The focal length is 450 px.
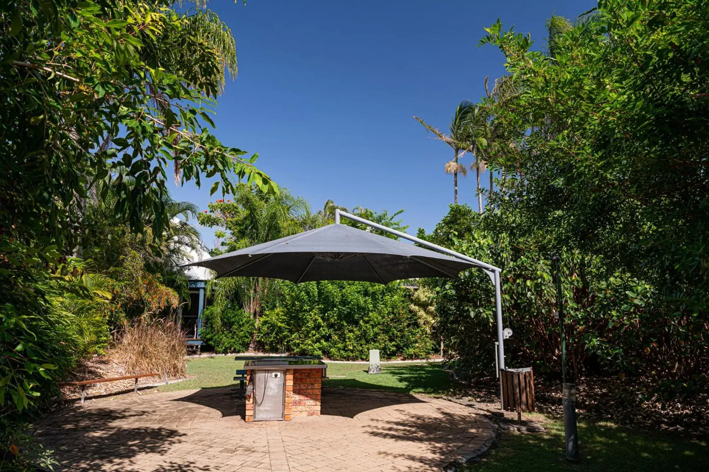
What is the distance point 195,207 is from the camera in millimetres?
21297

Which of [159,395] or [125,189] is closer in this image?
[125,189]

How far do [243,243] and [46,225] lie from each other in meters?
17.3

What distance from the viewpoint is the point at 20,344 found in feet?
6.66

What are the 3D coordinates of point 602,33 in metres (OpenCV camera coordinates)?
(2.26, -1.85, 4.12)

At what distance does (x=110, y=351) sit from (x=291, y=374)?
673 centimetres

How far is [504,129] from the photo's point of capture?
6.84 meters

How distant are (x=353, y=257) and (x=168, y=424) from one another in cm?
442

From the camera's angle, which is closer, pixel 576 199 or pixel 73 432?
pixel 576 199

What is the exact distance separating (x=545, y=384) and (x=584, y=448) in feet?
13.4

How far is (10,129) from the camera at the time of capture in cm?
271

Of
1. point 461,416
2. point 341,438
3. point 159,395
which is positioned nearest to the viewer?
point 341,438

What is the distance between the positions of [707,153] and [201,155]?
12.5ft

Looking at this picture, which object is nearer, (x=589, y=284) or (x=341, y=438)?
(x=341, y=438)

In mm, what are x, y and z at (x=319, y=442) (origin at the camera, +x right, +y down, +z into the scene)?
(-453, 2702, 5910)

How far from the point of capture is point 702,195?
3.59 metres

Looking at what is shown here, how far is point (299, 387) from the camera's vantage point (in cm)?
740

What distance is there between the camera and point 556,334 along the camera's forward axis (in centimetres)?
892

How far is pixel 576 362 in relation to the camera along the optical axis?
29.5 feet

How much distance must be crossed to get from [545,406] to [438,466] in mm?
4265

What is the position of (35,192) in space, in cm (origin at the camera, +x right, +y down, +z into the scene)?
(-191, -26, 270)

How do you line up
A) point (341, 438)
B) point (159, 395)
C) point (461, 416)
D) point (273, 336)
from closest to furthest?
point (341, 438) < point (461, 416) < point (159, 395) < point (273, 336)

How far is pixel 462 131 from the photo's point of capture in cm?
3472
